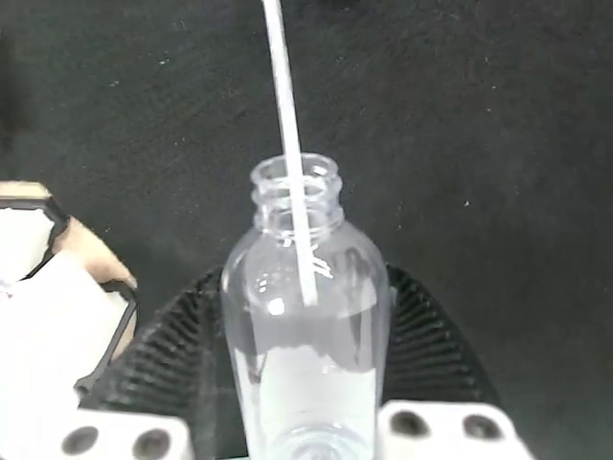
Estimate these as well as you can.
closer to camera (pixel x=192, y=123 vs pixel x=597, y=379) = Pixel x=192, y=123
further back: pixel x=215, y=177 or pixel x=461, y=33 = Pixel x=215, y=177
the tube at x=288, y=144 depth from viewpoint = 19 cm
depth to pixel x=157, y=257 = 22 cm
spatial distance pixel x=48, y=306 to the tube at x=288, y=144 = 12 cm
